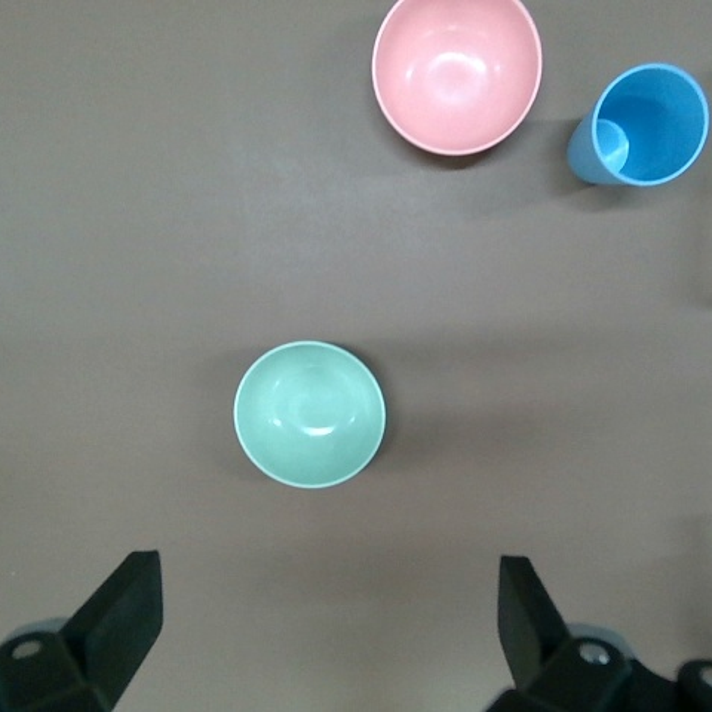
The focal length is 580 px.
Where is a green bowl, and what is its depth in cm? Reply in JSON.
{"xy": [307, 401], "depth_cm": 55.8}
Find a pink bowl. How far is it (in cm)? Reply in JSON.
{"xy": [456, 63], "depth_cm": 49.3}
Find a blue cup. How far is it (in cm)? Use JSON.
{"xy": [644, 132], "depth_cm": 48.2}
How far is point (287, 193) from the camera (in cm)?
53.1
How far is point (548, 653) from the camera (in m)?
0.11
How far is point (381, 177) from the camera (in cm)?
52.5
